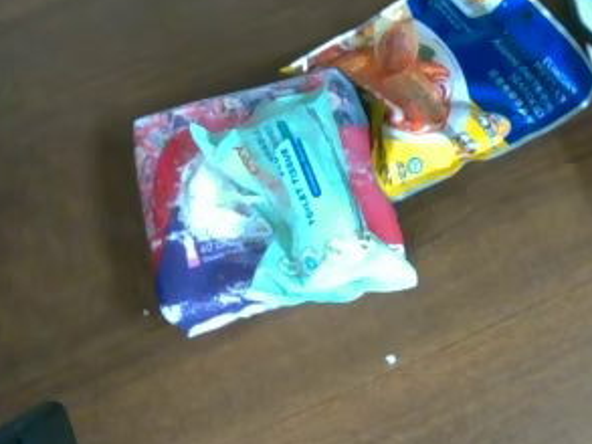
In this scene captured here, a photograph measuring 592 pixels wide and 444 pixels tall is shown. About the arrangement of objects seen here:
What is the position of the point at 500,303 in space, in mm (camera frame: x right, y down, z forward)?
(121, 49, 377)

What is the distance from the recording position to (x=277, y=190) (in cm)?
32.8

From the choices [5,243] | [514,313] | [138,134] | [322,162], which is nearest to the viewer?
[322,162]

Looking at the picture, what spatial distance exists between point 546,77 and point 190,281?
0.787ft

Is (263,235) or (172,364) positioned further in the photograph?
(172,364)

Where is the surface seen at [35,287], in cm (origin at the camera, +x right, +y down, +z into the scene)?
(-15.7, 4.0, 43.5)

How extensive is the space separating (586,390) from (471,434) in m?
0.071

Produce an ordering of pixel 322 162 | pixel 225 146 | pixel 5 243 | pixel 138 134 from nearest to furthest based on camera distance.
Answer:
1. pixel 322 162
2. pixel 225 146
3. pixel 138 134
4. pixel 5 243

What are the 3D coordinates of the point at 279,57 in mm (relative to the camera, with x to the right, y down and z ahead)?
(-9, -112, 449)

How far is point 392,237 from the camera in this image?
34.7 centimetres

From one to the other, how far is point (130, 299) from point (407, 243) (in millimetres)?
172

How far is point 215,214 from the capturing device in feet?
1.195

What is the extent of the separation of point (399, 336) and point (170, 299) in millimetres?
130

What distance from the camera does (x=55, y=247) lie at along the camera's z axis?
0.441 meters

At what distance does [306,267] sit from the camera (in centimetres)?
31.4

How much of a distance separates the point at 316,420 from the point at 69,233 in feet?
0.643

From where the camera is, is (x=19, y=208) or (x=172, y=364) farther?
(x=19, y=208)

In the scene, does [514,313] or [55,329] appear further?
[55,329]

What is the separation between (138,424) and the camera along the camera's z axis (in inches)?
15.73

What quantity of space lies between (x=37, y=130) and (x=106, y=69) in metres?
0.060

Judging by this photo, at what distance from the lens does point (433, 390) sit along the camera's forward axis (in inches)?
14.62

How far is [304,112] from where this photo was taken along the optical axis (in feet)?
1.096

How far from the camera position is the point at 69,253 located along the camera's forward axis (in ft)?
1.435
